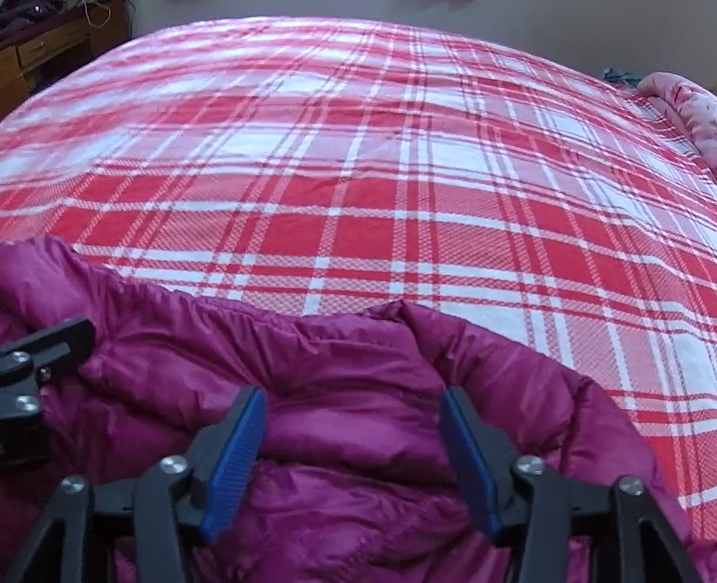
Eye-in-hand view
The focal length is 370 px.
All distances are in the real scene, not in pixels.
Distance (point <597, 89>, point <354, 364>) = 85.4 cm
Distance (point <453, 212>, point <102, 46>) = 218.8 cm
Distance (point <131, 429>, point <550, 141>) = 40.3 cm
